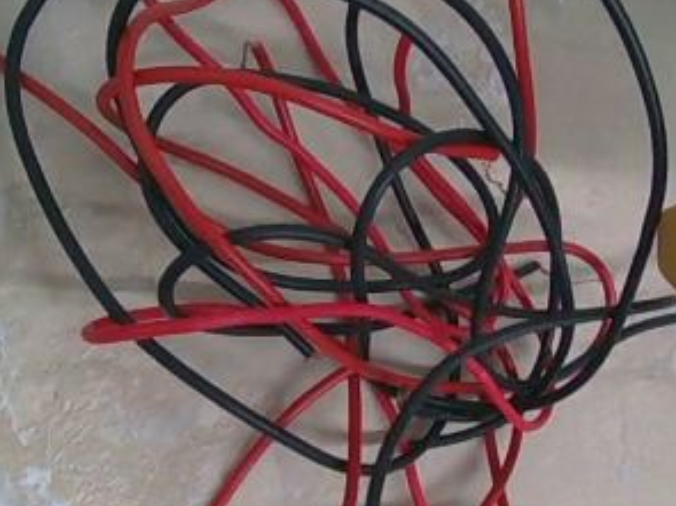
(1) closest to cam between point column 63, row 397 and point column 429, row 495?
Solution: Point column 63, row 397.
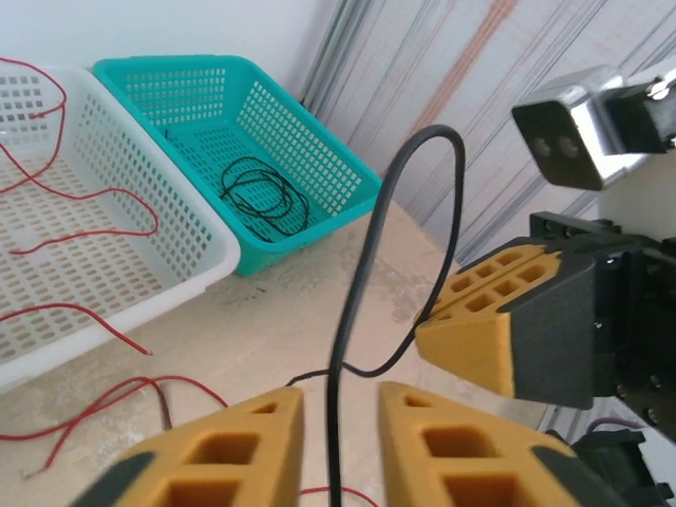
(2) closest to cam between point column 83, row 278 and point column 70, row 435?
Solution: Point column 70, row 435.
